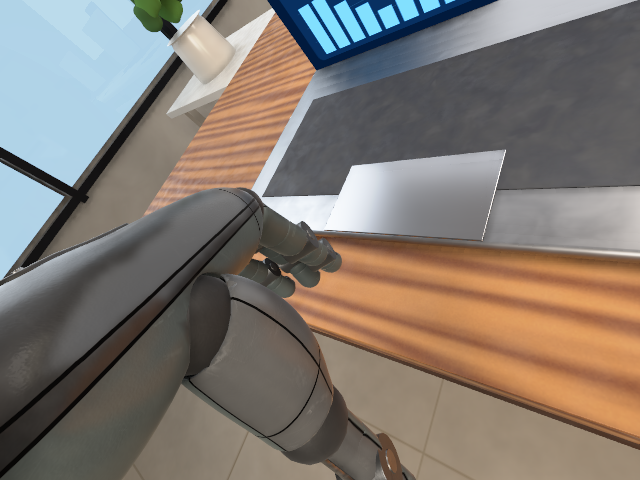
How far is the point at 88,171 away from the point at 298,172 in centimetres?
218.5

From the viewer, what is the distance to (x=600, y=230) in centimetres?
33.6

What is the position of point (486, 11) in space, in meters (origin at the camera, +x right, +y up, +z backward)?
(0.309, 0.425, -0.622)

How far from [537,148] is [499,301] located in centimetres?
20.1

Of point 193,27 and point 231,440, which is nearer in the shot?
point 231,440

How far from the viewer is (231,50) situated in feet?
5.70

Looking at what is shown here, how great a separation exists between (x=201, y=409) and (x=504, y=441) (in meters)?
1.32

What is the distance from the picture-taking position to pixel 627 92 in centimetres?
38.7

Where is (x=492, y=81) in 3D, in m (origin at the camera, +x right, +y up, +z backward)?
(0.268, 0.246, -0.520)

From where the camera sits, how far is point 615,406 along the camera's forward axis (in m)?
0.28

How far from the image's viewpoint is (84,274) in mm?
67

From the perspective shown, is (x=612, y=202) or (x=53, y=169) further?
(x=53, y=169)

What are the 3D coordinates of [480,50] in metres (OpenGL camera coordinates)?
(0.274, 0.324, -0.573)

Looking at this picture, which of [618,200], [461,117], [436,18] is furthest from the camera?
[436,18]

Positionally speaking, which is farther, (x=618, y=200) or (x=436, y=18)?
(x=436, y=18)

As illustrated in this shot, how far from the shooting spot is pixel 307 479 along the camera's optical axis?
1150 mm

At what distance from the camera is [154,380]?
0.215ft

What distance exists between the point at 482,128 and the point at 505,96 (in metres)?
0.06

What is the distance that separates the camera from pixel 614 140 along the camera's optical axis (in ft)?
1.21

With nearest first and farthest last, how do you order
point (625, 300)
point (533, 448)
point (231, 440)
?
point (625, 300)
point (533, 448)
point (231, 440)

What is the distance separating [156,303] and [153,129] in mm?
2884

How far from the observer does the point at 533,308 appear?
0.35m

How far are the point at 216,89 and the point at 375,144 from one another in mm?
1286
